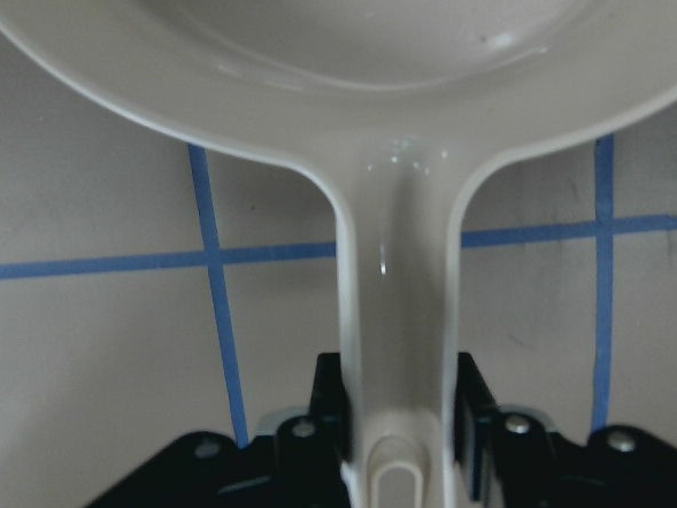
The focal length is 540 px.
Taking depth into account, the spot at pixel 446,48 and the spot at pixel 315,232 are 153 mm apart.
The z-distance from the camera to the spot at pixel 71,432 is 378 mm.
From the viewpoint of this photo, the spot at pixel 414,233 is 158 mm away.
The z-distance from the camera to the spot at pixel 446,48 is 202 mm.
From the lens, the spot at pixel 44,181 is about 335 mm away.
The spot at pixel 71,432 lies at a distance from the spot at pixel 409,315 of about 319 mm.
